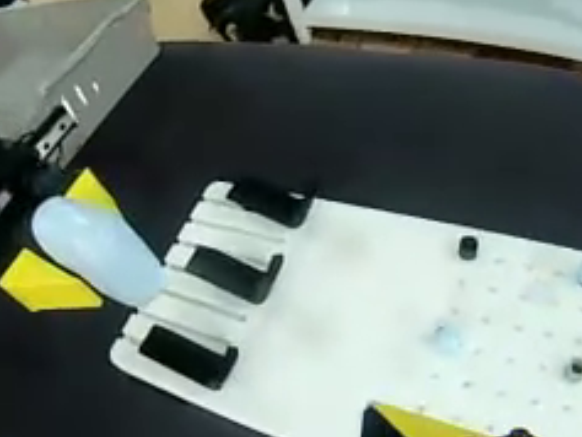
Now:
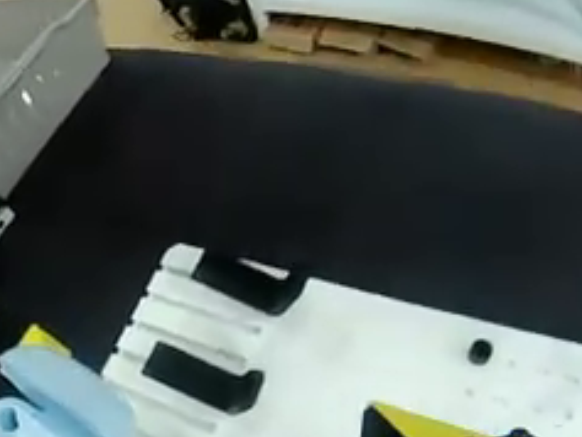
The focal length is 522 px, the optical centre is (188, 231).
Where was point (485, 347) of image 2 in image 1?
[471, 242]
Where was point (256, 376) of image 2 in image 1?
[277, 266]
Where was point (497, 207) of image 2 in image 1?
[485, 143]
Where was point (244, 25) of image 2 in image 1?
[287, 40]
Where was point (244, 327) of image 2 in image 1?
[270, 239]
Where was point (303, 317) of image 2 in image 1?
[318, 228]
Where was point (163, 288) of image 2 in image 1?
[203, 214]
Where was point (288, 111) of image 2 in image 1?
[311, 80]
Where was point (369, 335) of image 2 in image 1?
[375, 240]
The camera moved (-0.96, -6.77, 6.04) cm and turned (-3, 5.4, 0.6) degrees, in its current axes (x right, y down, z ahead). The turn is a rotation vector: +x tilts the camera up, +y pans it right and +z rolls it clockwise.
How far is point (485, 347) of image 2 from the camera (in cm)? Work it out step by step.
Same point in image 1: (471, 242)
Lens distortion: too large to triangulate
Depth by eye ≈ 22.6 cm
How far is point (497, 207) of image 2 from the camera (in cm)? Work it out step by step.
Same point in image 1: (485, 143)
Lens distortion: too large to triangulate
Depth by eye ≈ 27.9 cm
